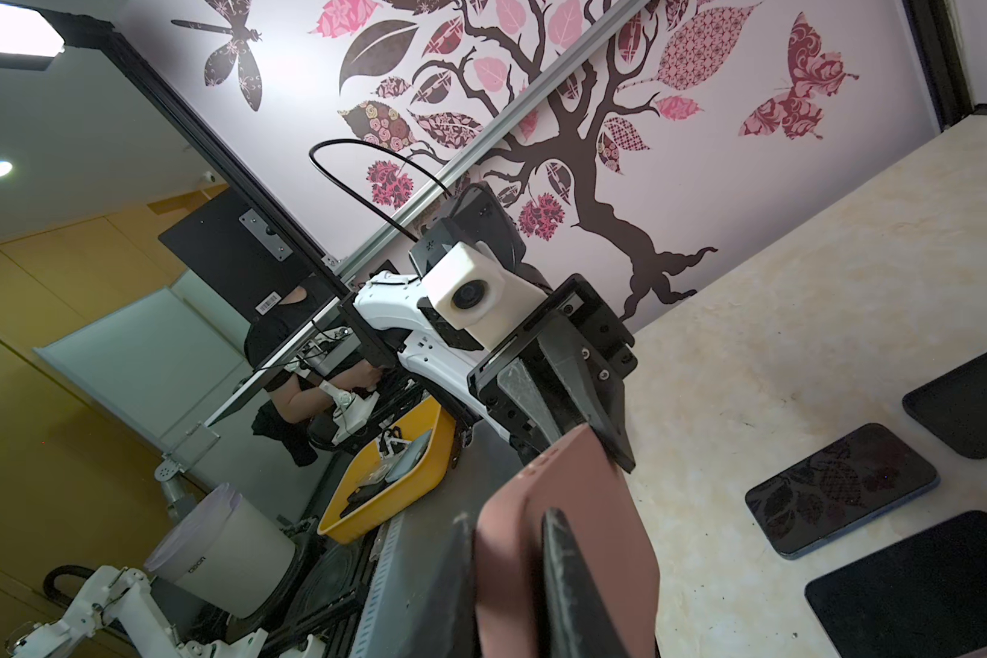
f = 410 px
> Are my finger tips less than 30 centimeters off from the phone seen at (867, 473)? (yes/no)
No
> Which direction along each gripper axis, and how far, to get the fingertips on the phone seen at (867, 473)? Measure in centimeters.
It's 33.0 centimeters to the right, 21.0 centimeters down and 20.1 centimeters forward in the gripper's frame.
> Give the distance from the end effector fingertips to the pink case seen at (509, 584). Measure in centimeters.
Around 1.7 centimeters to the pink case.
